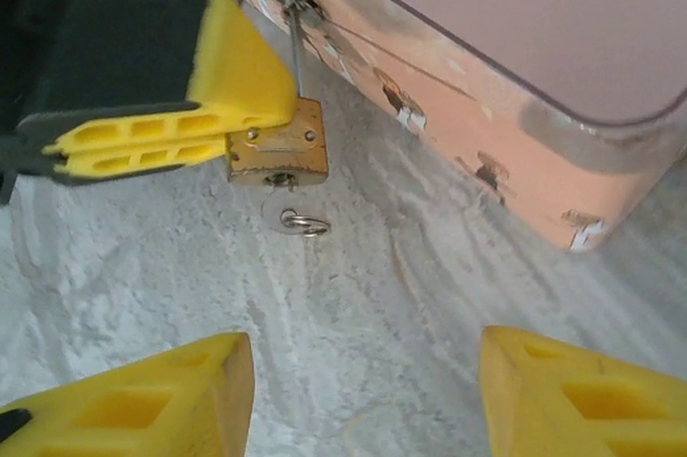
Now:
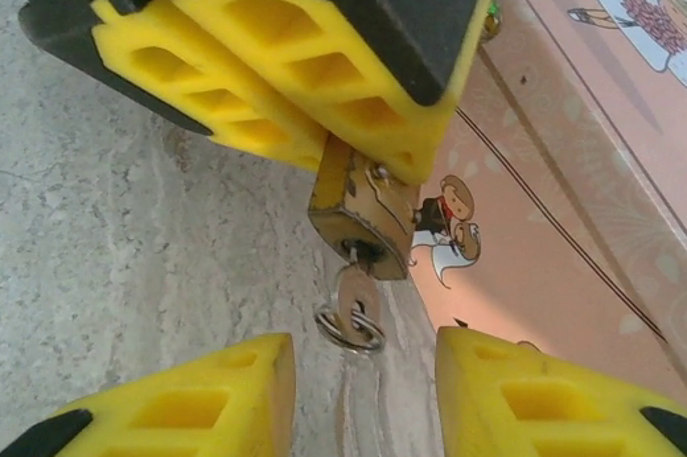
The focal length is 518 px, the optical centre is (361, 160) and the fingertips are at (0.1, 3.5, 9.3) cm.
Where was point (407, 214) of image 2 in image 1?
[299, 140]
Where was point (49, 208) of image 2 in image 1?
[182, 234]
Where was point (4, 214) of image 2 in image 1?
[165, 249]
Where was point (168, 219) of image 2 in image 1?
[243, 203]
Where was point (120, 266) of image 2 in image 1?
[229, 244]
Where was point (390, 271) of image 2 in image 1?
[310, 179]
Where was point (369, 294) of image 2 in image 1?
[296, 198]
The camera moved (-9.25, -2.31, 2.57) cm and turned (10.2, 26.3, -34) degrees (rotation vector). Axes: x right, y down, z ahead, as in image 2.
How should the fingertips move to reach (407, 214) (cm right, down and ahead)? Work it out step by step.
In image 1: (299, 140)
Lens distortion: small
With the camera's turn undone = (299, 140) rotated by (-10.2, -26.3, 34) degrees = (37, 118)
Disparity in x = 37 - 407 = -370 px
Pixels from centre = 37 - 361 = -324 px
Depth = (focal length * move right - pixels from centre * move ahead) / disparity = (518 * (-9.25) - (-324) * 2.57) / (-370) = (-4791.5 - (-832.68)) / (-370) = -3958.82 / (-370) = 10.7 cm
Right of the camera = (x - centre x) * depth / focal length = (407 - 361) * 10.7 / 518 = 1.0 cm
Down from the camera = (y - centre y) * depth / focal length = (214 - 160) * 10.7 / 518 = 1.1 cm
Offset = (right, down, depth) - fingertips = (1.0, 1.1, 10.7) - (0.1, 3.5, 9.3) = (0.9, -2.4, 1.4) cm
Is that point where the fingertips would close? no
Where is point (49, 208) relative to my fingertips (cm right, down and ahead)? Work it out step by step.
In image 1: (182, 234)
Lens distortion: small
With the camera's turn undone = (182, 234) rotated by (-10.2, -26.3, 34) degrees = (-209, 123)
Disparity in x = -209 - 49 = -258 px
Pixels from centre = -209 - 361 = -570 px
Depth = (focal length * move right - pixels from centre * move ahead) / disparity = (518 * (-9.25) - (-570) * 2.57) / (-258) = (-4791.5 - (-1464.9)) / (-258) = -3326.6 / (-258) = 12.9 cm
Right of the camera = (x - centre x) * depth / focal length = (49 - 361) * 12.9 / 518 = -7.8 cm
Down from the camera = (y - centre y) * depth / focal length = (208 - 160) * 12.9 / 518 = 1.2 cm
Offset = (right, down, depth) - fingertips = (-7.8, 1.2, 12.9) - (0.1, 3.5, 9.3) = (-7.9, -2.3, 3.6) cm
Is that point where the fingertips would close? no
